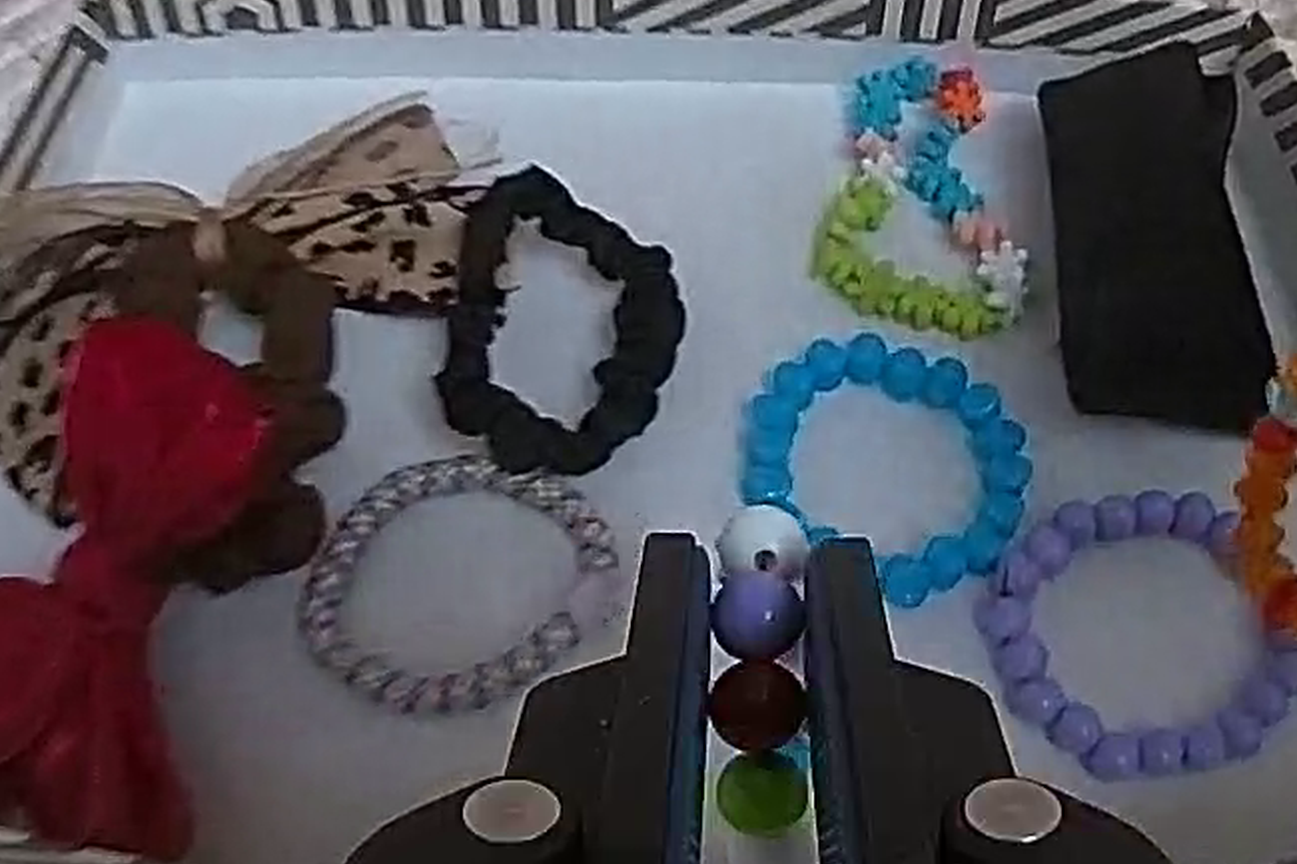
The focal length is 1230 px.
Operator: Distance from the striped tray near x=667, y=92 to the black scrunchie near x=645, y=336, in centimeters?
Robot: 9.0 cm.
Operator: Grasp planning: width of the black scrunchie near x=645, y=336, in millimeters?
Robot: 49 mm.
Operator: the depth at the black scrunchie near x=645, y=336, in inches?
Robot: 10.4 in.
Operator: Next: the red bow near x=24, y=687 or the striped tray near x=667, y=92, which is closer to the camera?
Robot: The red bow.
